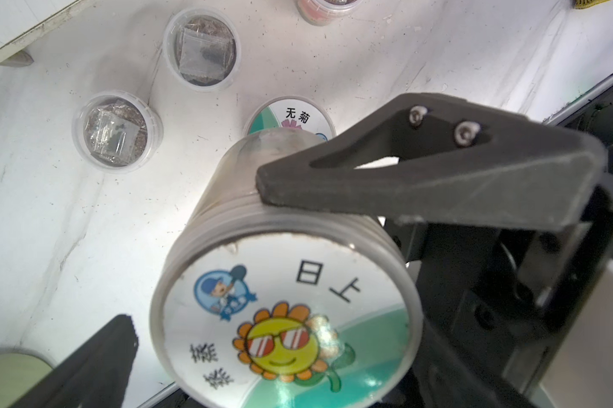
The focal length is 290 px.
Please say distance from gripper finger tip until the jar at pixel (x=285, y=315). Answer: ~1.7 centimetres
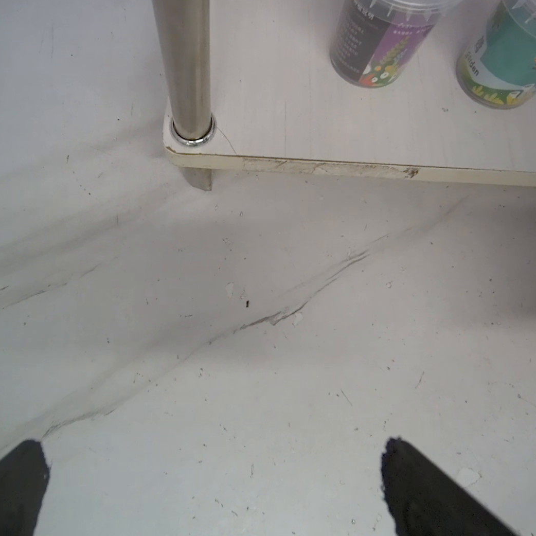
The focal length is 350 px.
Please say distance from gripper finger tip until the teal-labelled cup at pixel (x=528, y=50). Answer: ~26.8 centimetres
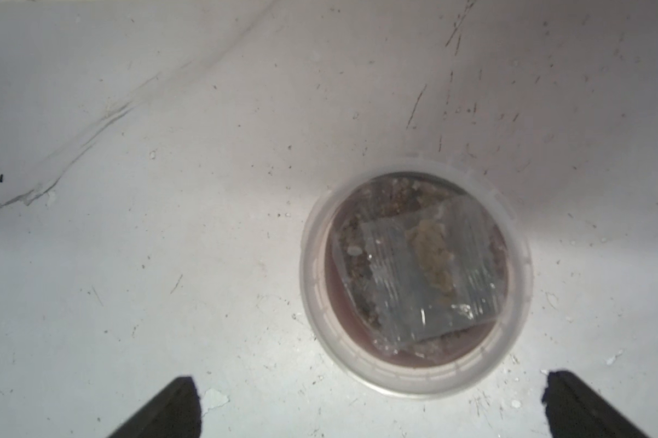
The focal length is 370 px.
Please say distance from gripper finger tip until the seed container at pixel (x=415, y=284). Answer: ~3.1 centimetres
